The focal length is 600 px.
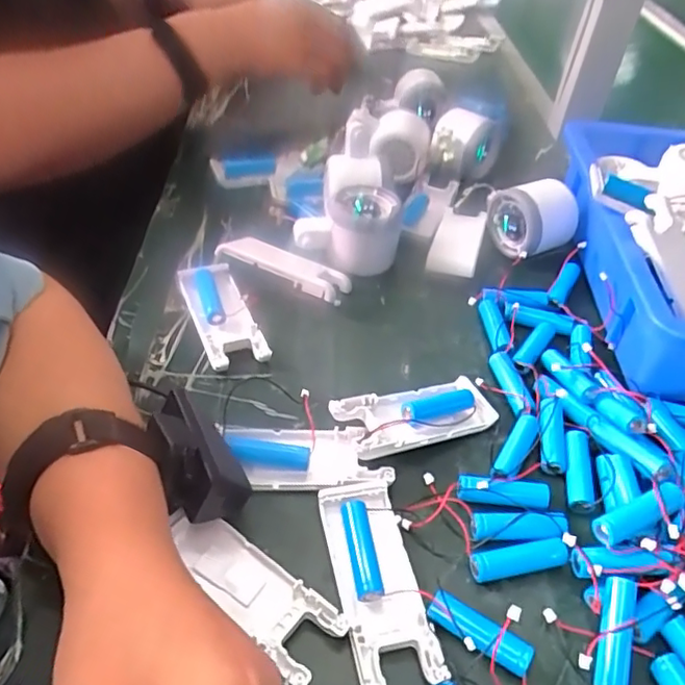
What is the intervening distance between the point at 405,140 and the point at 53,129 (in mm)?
318

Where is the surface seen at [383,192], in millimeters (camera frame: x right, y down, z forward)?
(33, -122, 488)

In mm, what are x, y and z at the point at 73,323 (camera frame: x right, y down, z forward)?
(-152, -11, 341)

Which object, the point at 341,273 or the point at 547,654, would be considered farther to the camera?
the point at 341,273

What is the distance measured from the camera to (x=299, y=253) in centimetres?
48.7

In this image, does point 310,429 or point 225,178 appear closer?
point 310,429

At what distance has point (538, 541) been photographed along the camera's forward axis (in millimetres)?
319

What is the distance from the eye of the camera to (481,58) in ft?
3.057

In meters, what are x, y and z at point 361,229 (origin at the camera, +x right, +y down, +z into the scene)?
(0.015, -0.089, 0.475)

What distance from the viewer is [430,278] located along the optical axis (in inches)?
19.16

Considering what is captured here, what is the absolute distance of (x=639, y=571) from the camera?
295 millimetres

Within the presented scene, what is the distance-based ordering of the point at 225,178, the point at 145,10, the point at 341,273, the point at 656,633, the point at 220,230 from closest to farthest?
the point at 656,633 → the point at 341,273 → the point at 220,230 → the point at 225,178 → the point at 145,10

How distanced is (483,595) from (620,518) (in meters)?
0.079

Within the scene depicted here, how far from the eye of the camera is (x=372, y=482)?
342 millimetres

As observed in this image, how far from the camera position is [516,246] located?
0.504 metres

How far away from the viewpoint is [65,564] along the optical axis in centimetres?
22.6

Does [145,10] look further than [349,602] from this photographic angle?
Yes

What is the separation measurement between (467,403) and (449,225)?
0.193m

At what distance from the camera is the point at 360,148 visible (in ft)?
1.669

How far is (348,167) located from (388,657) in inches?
14.61

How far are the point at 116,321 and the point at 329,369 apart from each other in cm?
15.9

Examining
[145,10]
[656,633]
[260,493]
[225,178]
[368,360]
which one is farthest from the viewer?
[145,10]

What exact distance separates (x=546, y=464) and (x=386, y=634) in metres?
0.139
